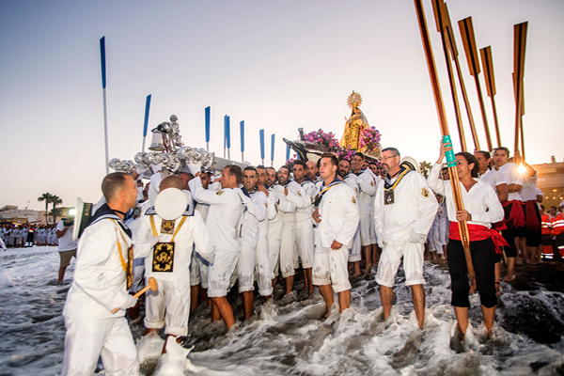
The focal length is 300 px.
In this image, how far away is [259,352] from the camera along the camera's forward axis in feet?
11.1

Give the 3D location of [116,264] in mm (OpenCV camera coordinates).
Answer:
(-1305, 603, 2330)

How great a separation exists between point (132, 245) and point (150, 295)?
48.5 inches

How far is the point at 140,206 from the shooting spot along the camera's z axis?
528 centimetres

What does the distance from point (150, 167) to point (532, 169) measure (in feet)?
24.7

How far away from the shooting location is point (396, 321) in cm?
382

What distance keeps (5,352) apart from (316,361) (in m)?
3.91

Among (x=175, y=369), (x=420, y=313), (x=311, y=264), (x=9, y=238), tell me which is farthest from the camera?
(x=9, y=238)

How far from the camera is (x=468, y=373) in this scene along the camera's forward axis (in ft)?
8.57

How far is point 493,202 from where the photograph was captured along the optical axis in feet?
11.7

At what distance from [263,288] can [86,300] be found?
116 inches

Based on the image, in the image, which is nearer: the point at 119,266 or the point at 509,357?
the point at 119,266

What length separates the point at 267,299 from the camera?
489cm

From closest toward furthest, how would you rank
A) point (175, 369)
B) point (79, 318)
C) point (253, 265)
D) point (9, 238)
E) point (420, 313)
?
point (79, 318) → point (175, 369) → point (420, 313) → point (253, 265) → point (9, 238)

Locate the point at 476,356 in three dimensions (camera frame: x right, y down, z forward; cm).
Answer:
(186, 162, 284)

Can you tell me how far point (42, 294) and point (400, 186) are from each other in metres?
8.00

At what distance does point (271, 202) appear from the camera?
5.01 meters

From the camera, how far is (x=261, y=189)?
508cm

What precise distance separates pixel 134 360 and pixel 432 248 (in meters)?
8.30

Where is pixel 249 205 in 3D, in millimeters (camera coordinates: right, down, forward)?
(-493, 264, 4500)

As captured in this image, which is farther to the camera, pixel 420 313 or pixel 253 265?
pixel 253 265

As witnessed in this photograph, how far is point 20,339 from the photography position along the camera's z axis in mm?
4168

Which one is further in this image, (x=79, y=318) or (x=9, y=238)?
(x=9, y=238)
